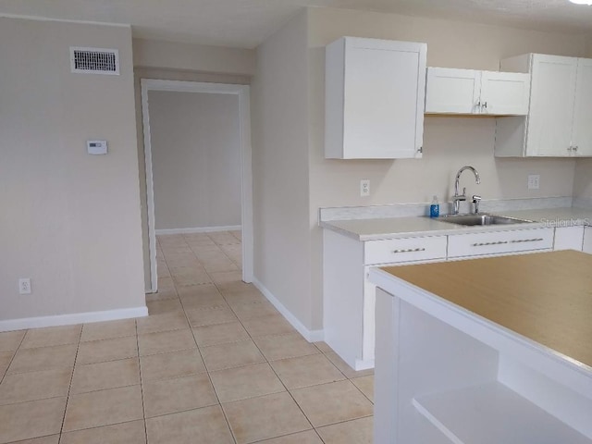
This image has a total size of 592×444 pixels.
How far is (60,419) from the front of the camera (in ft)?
7.84

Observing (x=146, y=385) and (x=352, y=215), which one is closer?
(x=146, y=385)

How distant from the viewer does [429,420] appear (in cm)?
147

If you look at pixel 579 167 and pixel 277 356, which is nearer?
pixel 277 356

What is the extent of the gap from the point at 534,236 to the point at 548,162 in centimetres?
112

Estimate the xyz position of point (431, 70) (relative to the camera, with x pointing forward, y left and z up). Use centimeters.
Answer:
(306, -91, 101)

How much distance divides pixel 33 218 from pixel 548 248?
3.82 meters

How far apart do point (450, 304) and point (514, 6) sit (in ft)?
8.63

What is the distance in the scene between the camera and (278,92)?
371 cm

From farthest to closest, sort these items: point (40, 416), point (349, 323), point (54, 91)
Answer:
point (54, 91), point (349, 323), point (40, 416)

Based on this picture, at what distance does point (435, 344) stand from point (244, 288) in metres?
3.31

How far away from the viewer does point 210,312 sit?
3998mm

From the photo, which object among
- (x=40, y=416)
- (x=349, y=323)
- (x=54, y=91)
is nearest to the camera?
(x=40, y=416)

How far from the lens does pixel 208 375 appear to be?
9.41 ft

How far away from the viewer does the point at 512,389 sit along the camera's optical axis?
1608mm

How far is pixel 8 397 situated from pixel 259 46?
332cm

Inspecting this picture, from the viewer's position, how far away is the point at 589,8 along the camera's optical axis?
10.2ft

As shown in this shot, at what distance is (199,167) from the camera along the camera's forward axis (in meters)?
7.71

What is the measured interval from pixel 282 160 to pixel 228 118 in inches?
173

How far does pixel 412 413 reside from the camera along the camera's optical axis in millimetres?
1572

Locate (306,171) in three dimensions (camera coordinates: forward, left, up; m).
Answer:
(3.19, -0.07, 0.35)

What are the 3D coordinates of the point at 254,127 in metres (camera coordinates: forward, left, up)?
(4.50, 0.40, 0.93)

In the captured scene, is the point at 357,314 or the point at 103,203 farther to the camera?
the point at 103,203
